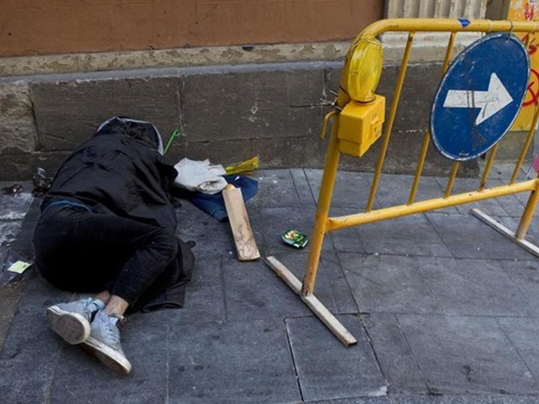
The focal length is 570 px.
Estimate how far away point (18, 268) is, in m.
3.451
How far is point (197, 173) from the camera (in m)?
4.281
